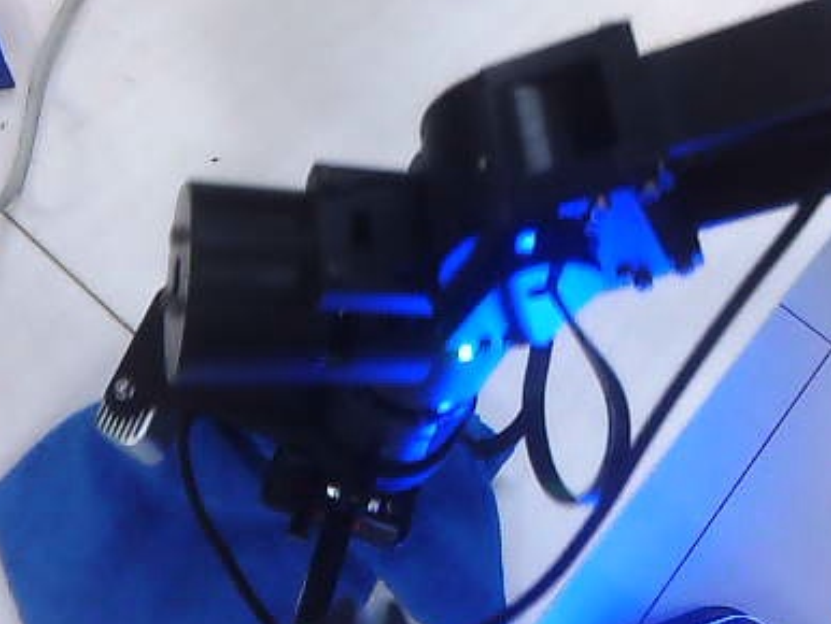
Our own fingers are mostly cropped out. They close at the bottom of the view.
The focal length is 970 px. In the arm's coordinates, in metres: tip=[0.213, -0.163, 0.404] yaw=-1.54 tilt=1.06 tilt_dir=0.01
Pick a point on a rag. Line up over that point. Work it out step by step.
Rag: pixel (123, 586)
Where the gripper would land: below the picture
Error right in the picture ≈ -0.122 m
Error up in the picture ≈ 0.072 m
Picture right, in the arm's axes = (cos(yaw), sin(yaw)) = (cos(-1.54), sin(-1.54)) = (0.031, -1.000)
Picture up, in the arm's axes = (-sin(yaw), cos(yaw)) = (1.000, 0.031)
Move = error right × picture right + error up × picture up = -0.122 × (0.031, -1.000) + 0.072 × (1.000, 0.031) = (0.068, 0.124) m
Goal = tip + move = (0.213, -0.163) + (0.068, 0.124) = (0.281, -0.039) m
Distance to move = √(0.068² + 0.124²) = 0.141 m
Lined up already (within 0.02 m)? 0.141 ≥ 0.02, so no
